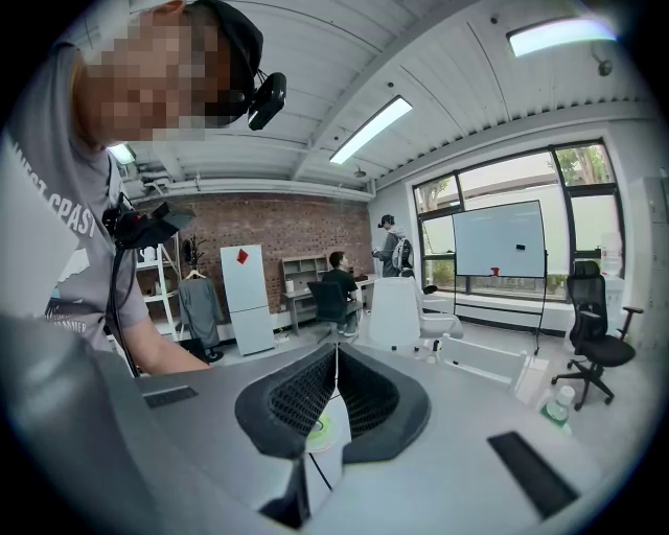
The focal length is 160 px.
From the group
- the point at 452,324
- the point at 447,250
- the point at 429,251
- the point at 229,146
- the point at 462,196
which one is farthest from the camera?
the point at 429,251

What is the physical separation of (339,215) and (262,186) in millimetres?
1546

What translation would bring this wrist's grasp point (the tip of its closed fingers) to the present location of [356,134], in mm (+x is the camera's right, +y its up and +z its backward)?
(213, 1347, -1168)

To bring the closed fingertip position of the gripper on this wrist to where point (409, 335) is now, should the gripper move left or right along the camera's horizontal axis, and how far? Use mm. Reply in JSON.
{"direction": "right", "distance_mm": 196}

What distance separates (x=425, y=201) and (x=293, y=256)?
2609 millimetres

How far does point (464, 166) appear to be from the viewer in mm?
1802

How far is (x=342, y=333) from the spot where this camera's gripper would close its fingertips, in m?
2.25

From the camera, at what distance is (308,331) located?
7.982 feet

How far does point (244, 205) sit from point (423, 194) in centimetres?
312.9

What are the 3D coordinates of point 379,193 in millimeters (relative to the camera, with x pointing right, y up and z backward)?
(931, 1541, -3112)

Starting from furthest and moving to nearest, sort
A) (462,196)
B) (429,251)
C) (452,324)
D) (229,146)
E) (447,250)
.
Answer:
(429,251)
(447,250)
(462,196)
(229,146)
(452,324)

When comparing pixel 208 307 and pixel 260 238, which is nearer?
pixel 208 307

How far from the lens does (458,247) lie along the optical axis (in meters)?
1.76

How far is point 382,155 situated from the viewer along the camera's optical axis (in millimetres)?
2129

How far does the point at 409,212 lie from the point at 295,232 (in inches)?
81.25

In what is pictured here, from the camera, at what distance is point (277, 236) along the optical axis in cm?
250.2

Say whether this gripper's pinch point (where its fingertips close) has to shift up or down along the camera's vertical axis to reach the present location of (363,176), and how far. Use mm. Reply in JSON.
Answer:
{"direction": "up", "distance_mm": 1370}

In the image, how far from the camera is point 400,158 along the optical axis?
7.216 feet

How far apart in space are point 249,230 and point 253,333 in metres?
1.53

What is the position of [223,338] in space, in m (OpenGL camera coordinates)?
(-1.753, -1.113, -2.037)

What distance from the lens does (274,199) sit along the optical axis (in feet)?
8.00

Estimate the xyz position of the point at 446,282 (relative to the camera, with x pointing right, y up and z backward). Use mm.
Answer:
(1987, -288, -2495)

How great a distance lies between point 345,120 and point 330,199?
1636mm

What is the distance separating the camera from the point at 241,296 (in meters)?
1.74

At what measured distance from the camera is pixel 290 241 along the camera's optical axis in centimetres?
261.7

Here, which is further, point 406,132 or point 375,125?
point 406,132

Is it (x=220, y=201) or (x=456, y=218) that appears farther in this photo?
(x=220, y=201)
